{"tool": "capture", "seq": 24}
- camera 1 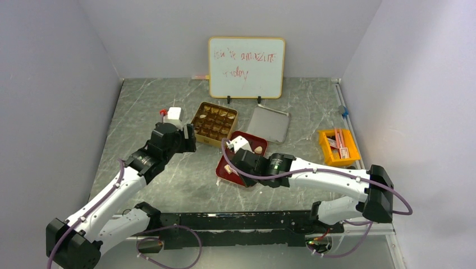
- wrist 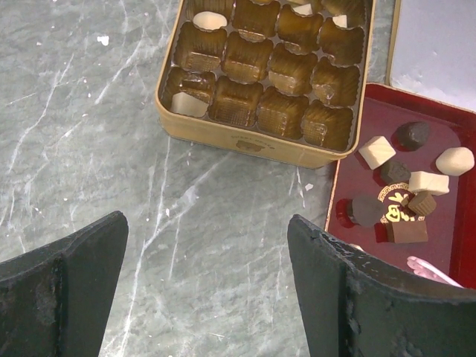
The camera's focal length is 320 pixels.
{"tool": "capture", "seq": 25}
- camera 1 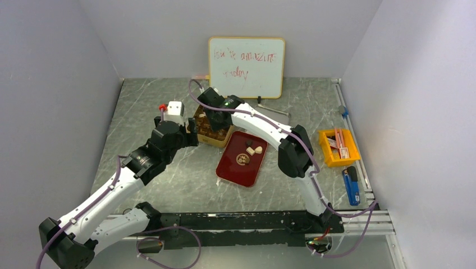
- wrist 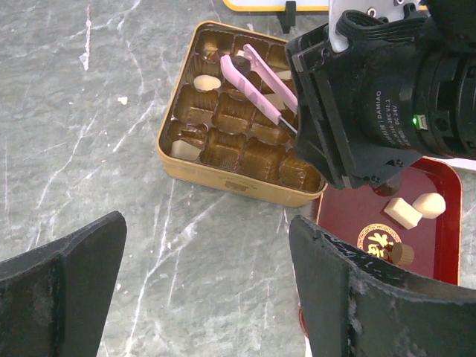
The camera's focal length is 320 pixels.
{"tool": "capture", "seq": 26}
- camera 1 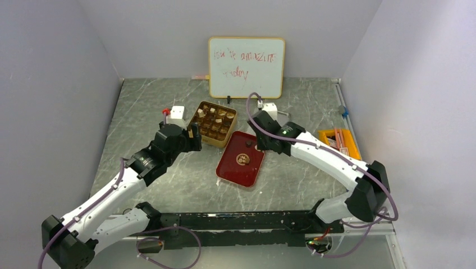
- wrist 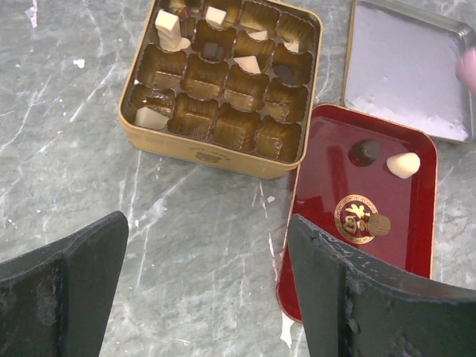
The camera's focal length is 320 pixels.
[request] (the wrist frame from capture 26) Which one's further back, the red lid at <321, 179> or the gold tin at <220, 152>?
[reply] the red lid
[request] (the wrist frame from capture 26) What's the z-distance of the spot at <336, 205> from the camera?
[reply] approx. 37.0 cm
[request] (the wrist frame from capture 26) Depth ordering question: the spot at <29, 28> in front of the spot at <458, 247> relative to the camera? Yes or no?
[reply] yes
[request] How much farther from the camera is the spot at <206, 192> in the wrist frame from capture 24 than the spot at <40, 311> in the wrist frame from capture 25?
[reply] 24.0 cm
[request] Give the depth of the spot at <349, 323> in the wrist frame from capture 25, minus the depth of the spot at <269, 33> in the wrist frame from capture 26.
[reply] -28.4 cm
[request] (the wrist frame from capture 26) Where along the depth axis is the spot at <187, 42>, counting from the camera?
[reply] approx. 34.8 cm
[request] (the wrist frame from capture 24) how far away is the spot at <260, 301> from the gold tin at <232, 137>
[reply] approx. 15.7 cm
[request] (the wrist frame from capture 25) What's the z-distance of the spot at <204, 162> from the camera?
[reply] approx. 34.9 cm
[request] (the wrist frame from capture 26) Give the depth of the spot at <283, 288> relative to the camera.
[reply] approx. 33.3 cm
